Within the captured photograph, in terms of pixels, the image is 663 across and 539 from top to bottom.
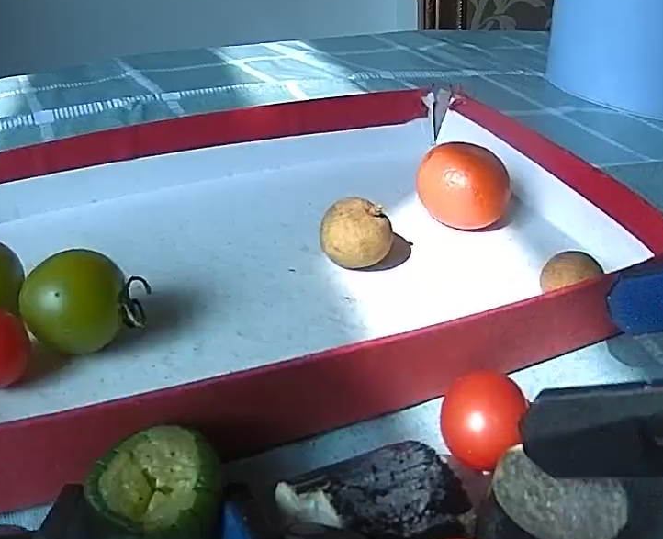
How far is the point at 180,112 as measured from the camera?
1.454 ft

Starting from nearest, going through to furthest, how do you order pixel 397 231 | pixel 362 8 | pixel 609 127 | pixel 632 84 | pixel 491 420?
1. pixel 491 420
2. pixel 397 231
3. pixel 609 127
4. pixel 632 84
5. pixel 362 8

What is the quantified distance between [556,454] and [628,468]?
17 millimetres

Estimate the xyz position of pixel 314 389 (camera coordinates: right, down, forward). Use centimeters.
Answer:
(-0.4, 3.1, 17.6)

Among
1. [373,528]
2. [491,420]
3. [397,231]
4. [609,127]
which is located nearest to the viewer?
[373,528]

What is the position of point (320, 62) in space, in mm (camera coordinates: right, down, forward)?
(-4, -178, 577)

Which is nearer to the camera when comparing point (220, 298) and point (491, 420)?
point (491, 420)

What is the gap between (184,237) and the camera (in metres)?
0.29

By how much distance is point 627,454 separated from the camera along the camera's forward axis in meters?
0.12

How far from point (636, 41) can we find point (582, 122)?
112 mm

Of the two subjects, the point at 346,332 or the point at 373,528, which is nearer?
the point at 373,528

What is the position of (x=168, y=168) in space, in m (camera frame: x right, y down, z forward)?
(-0.078, -0.050, 0.327)

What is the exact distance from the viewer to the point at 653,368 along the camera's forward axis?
0.24 m

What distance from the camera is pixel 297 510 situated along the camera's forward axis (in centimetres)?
13.7

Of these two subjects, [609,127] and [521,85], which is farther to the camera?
[521,85]

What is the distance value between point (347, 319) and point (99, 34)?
0.97m

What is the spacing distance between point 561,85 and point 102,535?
567 millimetres

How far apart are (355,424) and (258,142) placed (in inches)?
7.52

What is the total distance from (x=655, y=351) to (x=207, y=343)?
0.17m

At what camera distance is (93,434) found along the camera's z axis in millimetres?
149

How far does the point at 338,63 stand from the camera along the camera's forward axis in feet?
1.91

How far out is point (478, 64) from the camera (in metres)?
0.62

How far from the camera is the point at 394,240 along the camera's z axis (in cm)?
27.6
